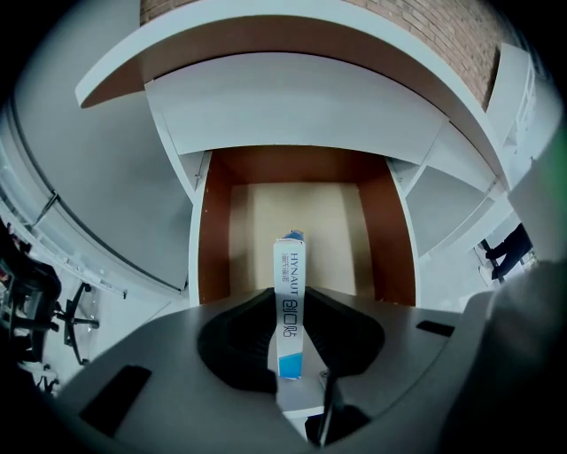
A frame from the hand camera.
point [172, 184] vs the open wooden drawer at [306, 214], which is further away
Point [172, 184]
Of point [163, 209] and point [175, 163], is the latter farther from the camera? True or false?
False
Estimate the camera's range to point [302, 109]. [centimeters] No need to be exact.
9 cm
